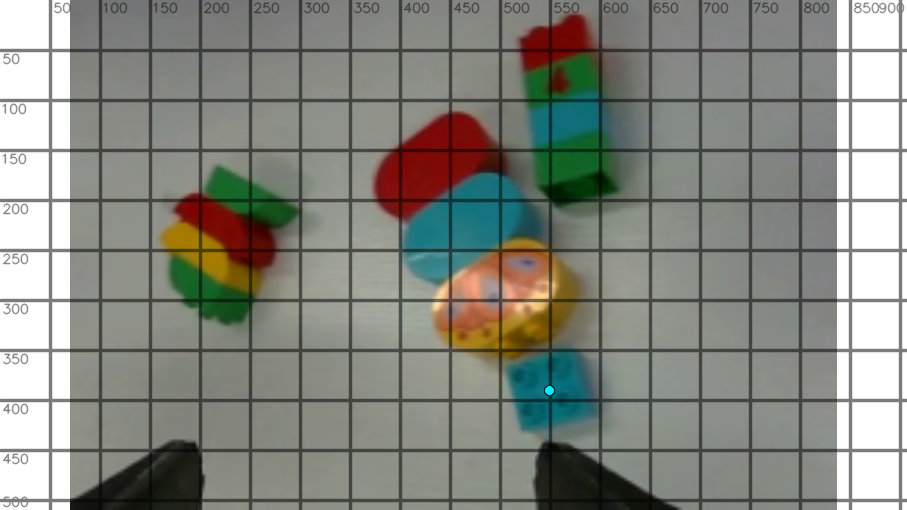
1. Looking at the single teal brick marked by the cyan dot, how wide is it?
approx. 0.035m
